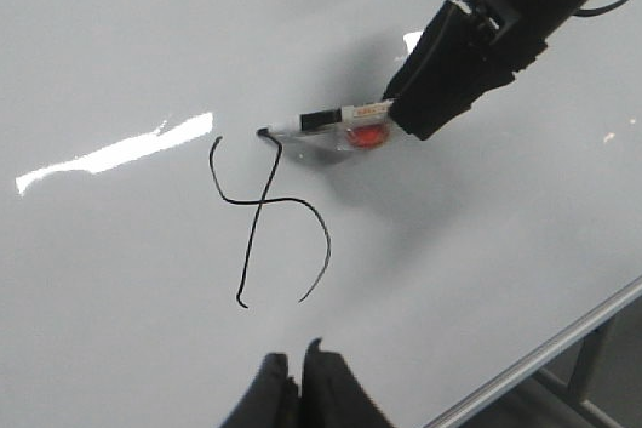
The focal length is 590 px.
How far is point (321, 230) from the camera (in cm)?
42.7
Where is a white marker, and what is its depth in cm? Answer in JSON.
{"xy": [349, 117], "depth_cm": 37.9}
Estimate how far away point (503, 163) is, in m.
0.50
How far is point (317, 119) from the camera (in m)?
0.38
